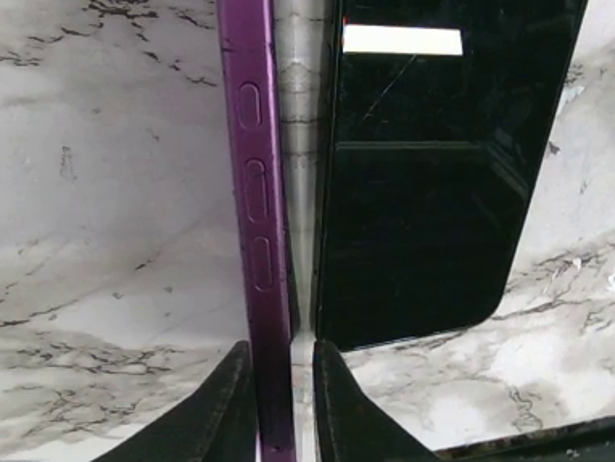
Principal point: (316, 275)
Where in 3D space is the purple phone, relative to the camera? Use the camera axes x right, y down, z forward and give the answer in centimeters.
[-1.1, -1.5, 12.7]
